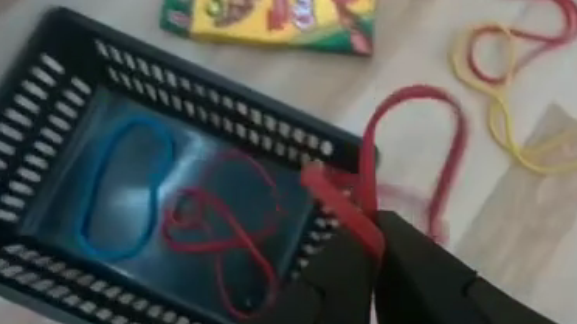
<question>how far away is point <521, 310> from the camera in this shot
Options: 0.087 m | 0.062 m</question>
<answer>0.062 m</answer>
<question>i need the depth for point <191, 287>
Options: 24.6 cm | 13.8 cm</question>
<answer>24.6 cm</answer>
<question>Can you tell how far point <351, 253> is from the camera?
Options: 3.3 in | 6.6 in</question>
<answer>3.3 in</answer>
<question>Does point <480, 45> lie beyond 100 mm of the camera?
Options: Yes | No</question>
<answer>Yes</answer>
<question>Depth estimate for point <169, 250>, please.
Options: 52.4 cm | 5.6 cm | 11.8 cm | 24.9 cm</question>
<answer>24.9 cm</answer>
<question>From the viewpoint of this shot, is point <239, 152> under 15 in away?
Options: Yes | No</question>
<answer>Yes</answer>
